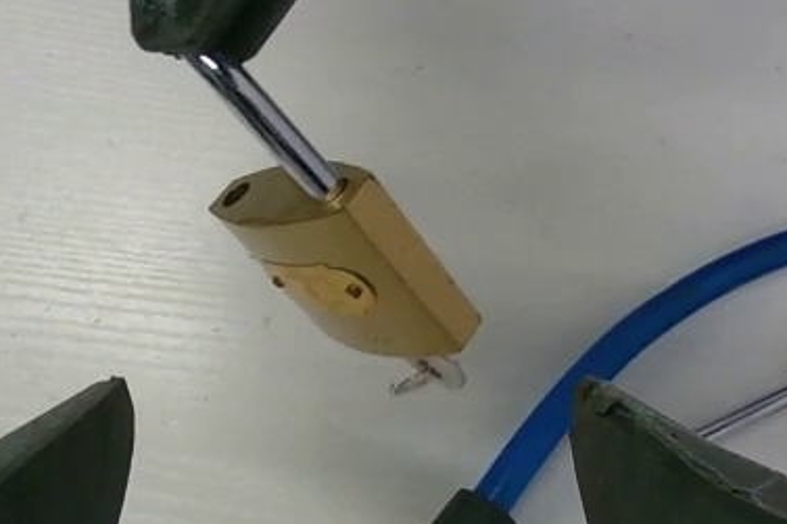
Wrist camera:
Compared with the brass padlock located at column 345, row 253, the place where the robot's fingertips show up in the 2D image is lower.
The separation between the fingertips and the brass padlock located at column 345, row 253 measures 2.6 centimetres.
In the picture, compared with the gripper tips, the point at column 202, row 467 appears lower.
